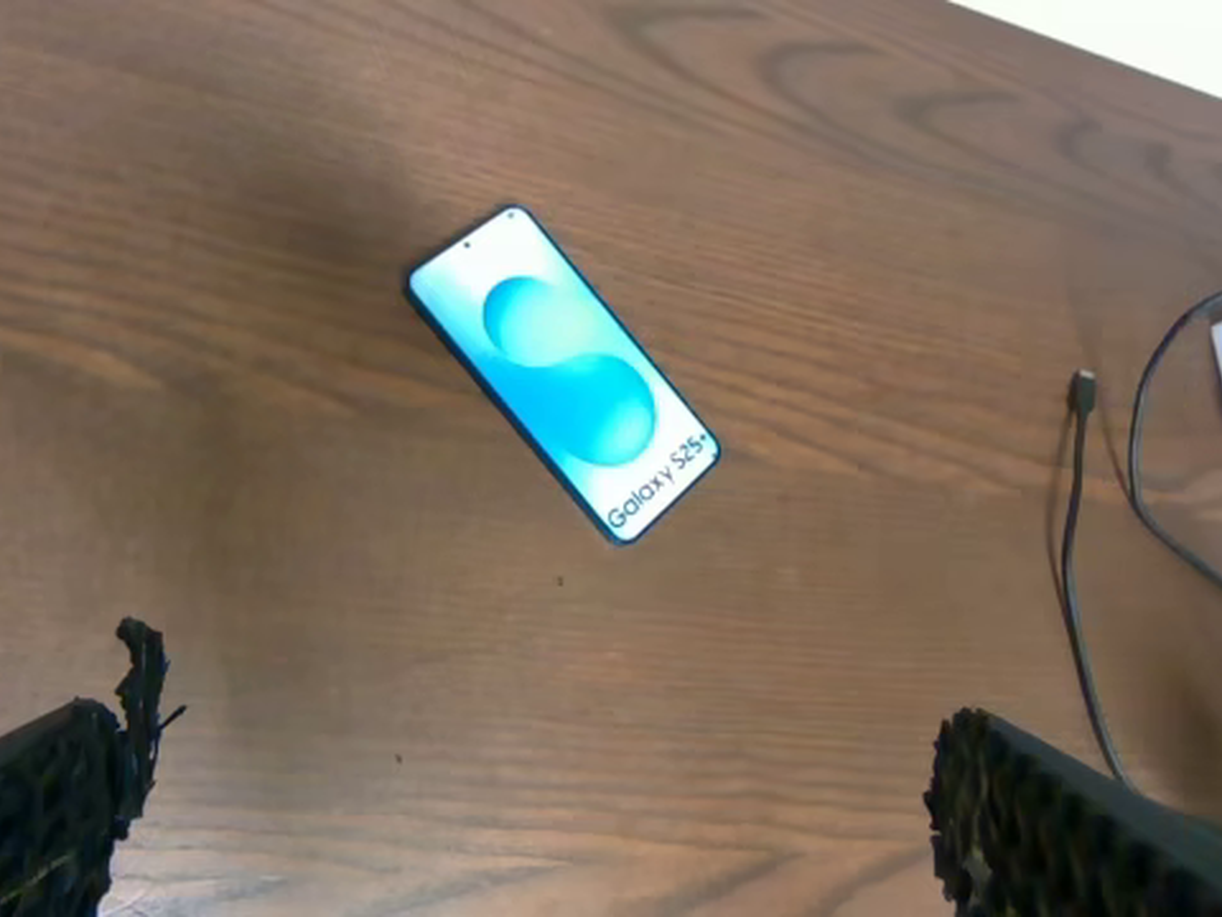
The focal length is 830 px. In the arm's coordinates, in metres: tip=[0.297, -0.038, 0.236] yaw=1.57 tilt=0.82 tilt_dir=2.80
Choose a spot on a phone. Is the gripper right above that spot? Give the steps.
Phone: at (507, 301)
Spot straight below the gripper: (313, 727)
Offset right in the picture ≈ 0.068 m
Offset up in the picture ≈ 0.187 m
Picture right, in the arm's axes = (cos(yaw), sin(yaw)) = (cos(1.57), sin(1.57)) = (0.001, 1.000)
Picture up, in the arm's axes = (-sin(yaw), cos(yaw)) = (-1.000, 0.001)
Move = offset right × picture right + offset up × picture up = 0.068 × (0.001, 1.000) + 0.187 × (-1.000, 0.001) = (-0.187, 0.068) m
Goal = tip + move = (0.297, -0.038) + (-0.187, 0.068) = (0.110, 0.030) m
Length of the move = √((-0.187)² + 0.068²) = 0.199 m
Lined up (within 0.02 m)? 0.199 ≥ 0.02, so no
